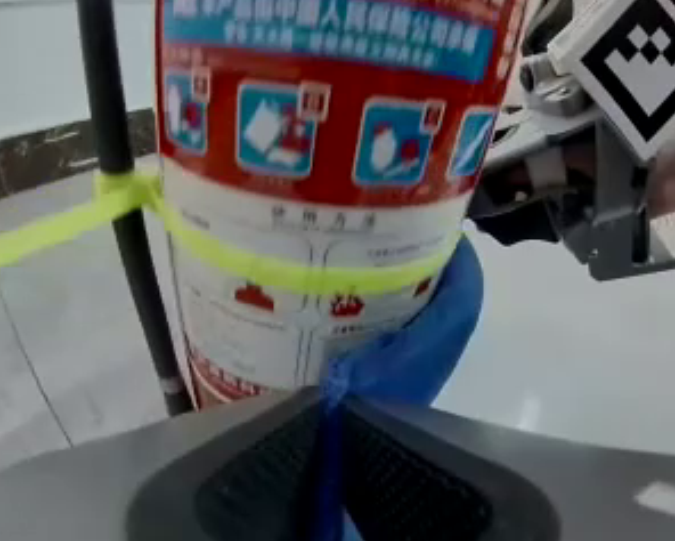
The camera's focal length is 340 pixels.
Prompt: How far is the spot at pixel 49,211 from me, looking through this camera? No need to be exact.
Response: 41 cm.

Prompt: Which lies at the greater depth: the spot at pixel 144,92 or the spot at pixel 562,215?
Response: The spot at pixel 144,92.

Prompt: Work out how far the spot at pixel 55,71 is from the camera's viewpoint. No need to be exact.
Response: 38 cm.

Prompt: quick q: the spot at pixel 133,179 under 20 cm from the cam? (Y/N)
Response: Y.

Prompt: Find the depth of the spot at pixel 644,174. No need to be exact.
Response: 14 cm.

Prompt: is the spot at pixel 605,62 closer than 20 cm to the camera
(Y/N)
Response: Y.

Prompt: If you measured straight from the spot at pixel 562,215 to the spot at pixel 644,174 with a ruler, what would you get? No need to be exact.
Response: 5 cm.

